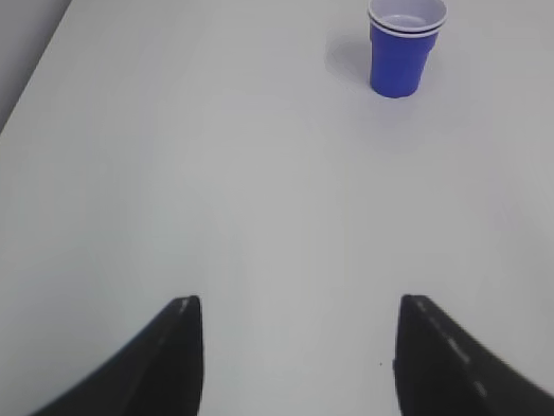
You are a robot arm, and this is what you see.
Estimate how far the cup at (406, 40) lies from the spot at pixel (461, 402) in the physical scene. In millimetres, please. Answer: Estimated: 427mm.
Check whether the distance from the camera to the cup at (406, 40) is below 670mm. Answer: Yes
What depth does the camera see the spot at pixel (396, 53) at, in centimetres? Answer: The spot at pixel (396, 53) sits about 48.1cm away.
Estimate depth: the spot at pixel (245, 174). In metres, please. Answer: I'd estimate 0.473m.
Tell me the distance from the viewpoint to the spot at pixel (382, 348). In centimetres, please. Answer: I'd estimate 36.7cm.
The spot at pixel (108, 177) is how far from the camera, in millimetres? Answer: The depth is 475mm.
